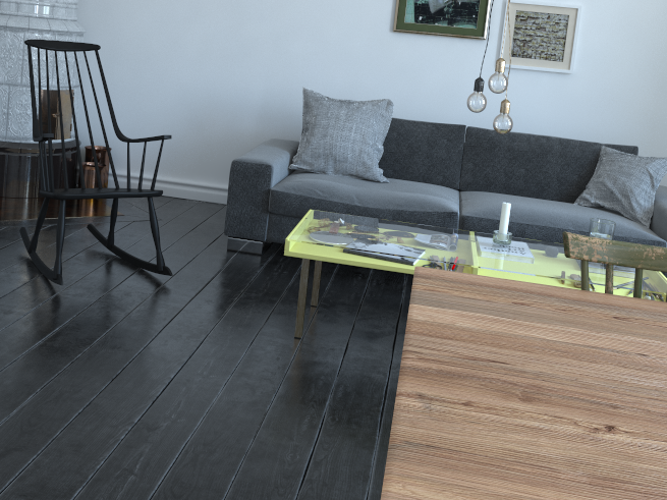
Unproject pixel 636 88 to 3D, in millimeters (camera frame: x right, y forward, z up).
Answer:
(1784, 5340, 957)

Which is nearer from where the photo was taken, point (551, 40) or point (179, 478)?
point (179, 478)

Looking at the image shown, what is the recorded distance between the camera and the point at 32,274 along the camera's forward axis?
3.91 m

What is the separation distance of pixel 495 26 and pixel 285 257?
1.96 meters

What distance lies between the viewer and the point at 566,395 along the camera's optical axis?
1335 mm

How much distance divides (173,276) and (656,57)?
10.3ft

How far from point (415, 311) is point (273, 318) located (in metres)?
2.14

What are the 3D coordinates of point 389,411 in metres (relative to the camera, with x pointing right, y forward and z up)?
(0.18, 2.99, -0.51)

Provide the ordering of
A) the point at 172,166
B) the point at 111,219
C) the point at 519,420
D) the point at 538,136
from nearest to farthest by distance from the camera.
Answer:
the point at 519,420
the point at 111,219
the point at 538,136
the point at 172,166

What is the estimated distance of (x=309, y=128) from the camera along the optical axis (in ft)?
16.4

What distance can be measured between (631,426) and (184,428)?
1.67 m

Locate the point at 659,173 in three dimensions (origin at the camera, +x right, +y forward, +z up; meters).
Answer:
(1.68, 4.75, 0.40)

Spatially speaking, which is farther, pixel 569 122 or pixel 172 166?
pixel 172 166

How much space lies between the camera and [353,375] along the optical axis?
3.25 meters

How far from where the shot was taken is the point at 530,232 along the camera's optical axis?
4.42 m

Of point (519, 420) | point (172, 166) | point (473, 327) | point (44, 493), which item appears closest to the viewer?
point (519, 420)

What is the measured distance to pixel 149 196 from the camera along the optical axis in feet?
13.0

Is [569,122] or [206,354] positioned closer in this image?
[206,354]

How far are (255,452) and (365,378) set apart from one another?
0.73 meters

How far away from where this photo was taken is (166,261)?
435cm

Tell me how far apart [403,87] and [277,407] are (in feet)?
10.1

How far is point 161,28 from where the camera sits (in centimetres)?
561

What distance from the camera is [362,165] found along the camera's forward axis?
4.92 meters
